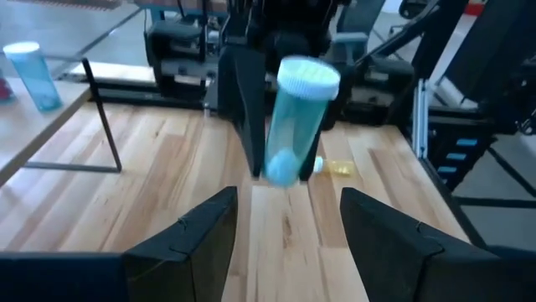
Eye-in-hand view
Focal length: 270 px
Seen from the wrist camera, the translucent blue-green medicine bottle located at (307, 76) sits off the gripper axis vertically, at 4.6 cm up.
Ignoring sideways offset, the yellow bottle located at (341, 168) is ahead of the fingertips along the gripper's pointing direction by 32.9 cm.
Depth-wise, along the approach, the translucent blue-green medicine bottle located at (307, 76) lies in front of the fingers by 2.5 cm.
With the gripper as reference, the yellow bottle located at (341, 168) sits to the right.
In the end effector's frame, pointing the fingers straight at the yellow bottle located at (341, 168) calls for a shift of 11.0 cm right and 12.6 cm down.
